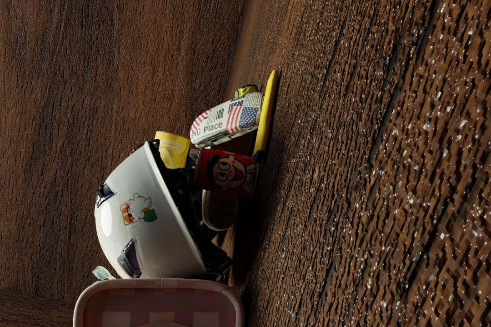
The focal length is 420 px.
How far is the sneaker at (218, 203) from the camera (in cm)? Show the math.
Opposite edges: (235, 138), (214, 231)
Actual size parallel to the image plane ≈ 18.2 cm
Apparent size = √((235 − 214)² + (231 − 138)²) = 95 px
Depth = focal length × actual size ÷ apparent size = 420 × 18.2 ÷ 95 = 80.5 cm
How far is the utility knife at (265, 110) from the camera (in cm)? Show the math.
Opposite edges: (274, 69), (257, 161)
Actual size parallel to the image plane ≈ 13.9 cm
Apparent size = √((274 − 257)² + (161 − 69)²) = 94 px
Depth = focal length × actual size ÷ apparent size = 420 × 13.9 ÷ 94 = 62.1 cm
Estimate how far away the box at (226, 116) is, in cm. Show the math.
Opposite edges: (189, 135), (261, 107)
Actual size parallel to the image plane ≈ 12.9 cm
Apparent size = √((261 − 189)² + (135 − 107)²) = 77 px
Depth = focal length × actual size ÷ apparent size = 420 × 12.9 ÷ 77 = 70.4 cm
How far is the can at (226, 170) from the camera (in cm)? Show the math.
Opposite edges: (195, 166), (256, 179)
Actual size parallel to the image plane ≈ 9.6 cm
Apparent size = √((256 − 195)² + (179 − 166)²) = 62 px
Depth = focal length × actual size ÷ apparent size = 420 × 9.6 ÷ 62 = 65.0 cm
